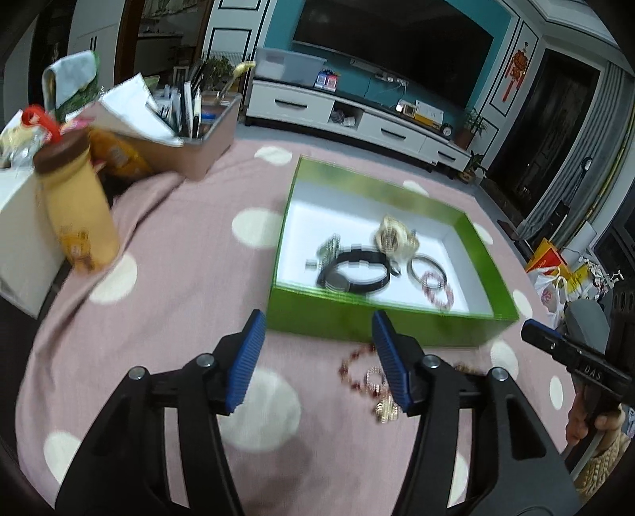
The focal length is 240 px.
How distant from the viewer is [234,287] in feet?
0.744

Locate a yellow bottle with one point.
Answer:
[79,214]

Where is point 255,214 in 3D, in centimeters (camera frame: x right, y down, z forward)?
(-8.0, -4.9, 30.8)

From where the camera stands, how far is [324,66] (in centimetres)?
155.3

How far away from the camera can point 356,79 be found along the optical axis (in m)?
1.647

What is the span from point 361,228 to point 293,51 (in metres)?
1.900

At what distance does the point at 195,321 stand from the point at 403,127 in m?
1.999

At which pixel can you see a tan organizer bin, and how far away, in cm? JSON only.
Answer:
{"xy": [206, 139], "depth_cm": 29.2}

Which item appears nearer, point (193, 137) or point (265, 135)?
point (193, 137)

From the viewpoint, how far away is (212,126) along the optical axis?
1.002 feet

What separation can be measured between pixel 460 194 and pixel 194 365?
0.736 metres

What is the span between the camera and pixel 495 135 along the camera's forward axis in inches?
77.37

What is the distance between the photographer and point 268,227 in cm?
29.7

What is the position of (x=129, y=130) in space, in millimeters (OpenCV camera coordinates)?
(-213, -138, 190)

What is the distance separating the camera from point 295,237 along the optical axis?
295 mm

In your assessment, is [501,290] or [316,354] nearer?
[316,354]

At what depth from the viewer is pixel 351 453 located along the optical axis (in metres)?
0.146

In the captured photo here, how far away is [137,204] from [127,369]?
0.196 meters
